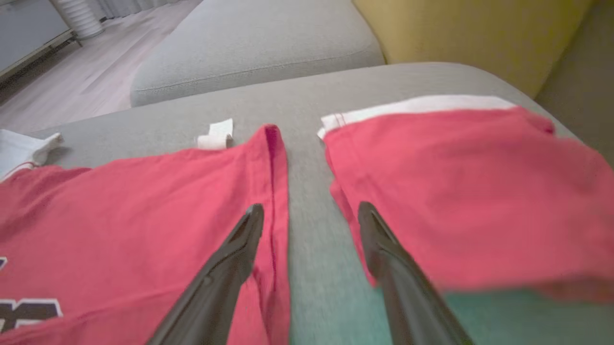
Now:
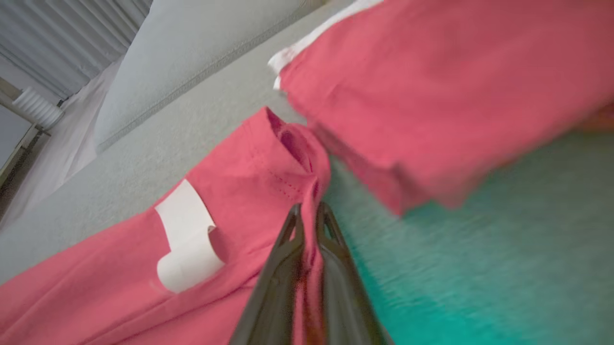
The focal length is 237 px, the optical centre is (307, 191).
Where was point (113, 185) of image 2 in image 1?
[151, 151]
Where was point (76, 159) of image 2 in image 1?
[99, 81]
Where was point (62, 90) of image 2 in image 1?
[110, 8]
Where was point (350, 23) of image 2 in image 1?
[396, 122]
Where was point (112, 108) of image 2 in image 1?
[162, 63]
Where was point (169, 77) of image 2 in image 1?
[225, 61]
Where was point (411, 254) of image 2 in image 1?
[370, 318]
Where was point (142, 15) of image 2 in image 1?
out of view
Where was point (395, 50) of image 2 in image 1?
[417, 173]
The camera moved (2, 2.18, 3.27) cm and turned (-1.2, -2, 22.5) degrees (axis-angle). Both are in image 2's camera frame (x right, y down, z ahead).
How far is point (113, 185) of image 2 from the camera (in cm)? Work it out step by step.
Match in image 1: (151, 151)
Lens distortion: small
Corrected for the turn = (151, 151) rotated by (1.2, 2, -22.5) degrees = (158, 207)
Shift in x = 158 − 113 = 45 px
Pixels from centre = 158 − 307 = -149 px
Depth = (focal length × move right − pixels from centre × move ahead) ÷ shift = (237 × 2 − (-149) × 3.27) ÷ 45 = (474 − (-487.23)) ÷ 45 = 961.23 ÷ 45 = 21.4 cm
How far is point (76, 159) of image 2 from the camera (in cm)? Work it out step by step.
Match in image 1: (99, 81)
Lens distortion: too large to triangulate
Estimated depth ≈ 148.8 cm
